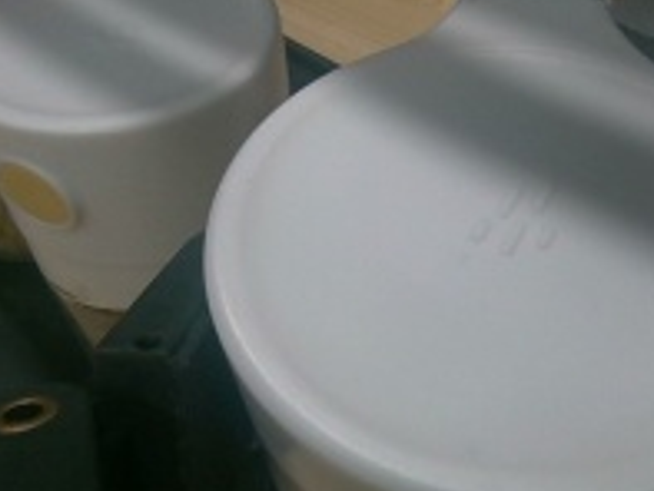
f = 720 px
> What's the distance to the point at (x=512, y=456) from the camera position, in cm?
6.0cm.
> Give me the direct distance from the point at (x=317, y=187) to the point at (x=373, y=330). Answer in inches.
0.7in.
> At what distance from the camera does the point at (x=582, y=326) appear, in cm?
6.7cm.
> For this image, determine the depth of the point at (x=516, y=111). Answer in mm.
84mm.
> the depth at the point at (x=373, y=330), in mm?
69mm.
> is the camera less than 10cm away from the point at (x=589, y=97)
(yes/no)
Yes.
